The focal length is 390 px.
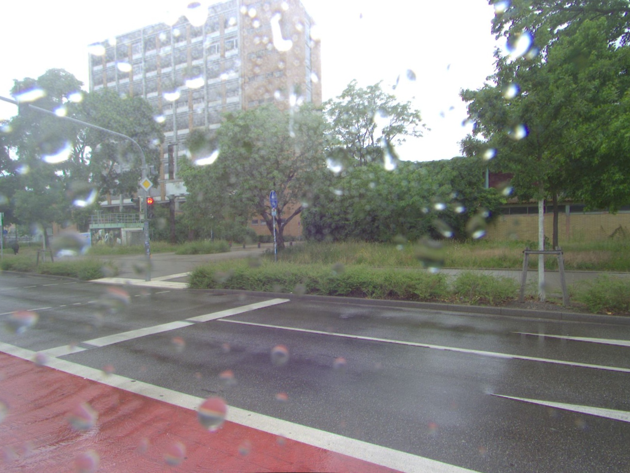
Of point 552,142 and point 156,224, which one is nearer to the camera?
point 552,142

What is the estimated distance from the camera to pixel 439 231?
25944mm

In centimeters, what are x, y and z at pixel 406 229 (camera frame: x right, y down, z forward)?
(545, -41, 2345)

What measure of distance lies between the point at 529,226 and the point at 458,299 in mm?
19504

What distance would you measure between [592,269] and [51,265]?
73.1ft

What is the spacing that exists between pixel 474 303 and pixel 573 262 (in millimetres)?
7563

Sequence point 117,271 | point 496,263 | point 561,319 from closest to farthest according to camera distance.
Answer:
1. point 561,319
2. point 496,263
3. point 117,271

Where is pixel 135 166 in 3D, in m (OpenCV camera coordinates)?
(-20.97, -7.84, 44.07)

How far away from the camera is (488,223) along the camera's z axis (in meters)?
26.1

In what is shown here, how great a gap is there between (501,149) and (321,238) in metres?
22.1

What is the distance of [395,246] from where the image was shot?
20.8 metres

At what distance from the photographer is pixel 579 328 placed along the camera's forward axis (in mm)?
7204

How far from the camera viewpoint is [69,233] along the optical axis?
60205 millimetres

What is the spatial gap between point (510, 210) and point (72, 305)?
25233 millimetres

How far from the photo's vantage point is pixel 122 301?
32.4 feet

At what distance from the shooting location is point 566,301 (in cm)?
806

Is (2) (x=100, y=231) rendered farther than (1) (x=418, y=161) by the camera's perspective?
Yes

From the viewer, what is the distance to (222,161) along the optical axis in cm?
1709

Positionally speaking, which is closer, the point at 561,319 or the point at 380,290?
the point at 561,319

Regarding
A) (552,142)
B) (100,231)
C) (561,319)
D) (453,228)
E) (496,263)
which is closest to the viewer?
(561,319)

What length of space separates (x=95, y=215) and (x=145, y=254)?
14.8 meters

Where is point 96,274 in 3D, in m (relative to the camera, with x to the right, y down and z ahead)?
(-9.42, 1.57, 16.09)

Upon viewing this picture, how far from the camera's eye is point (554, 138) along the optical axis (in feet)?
26.2
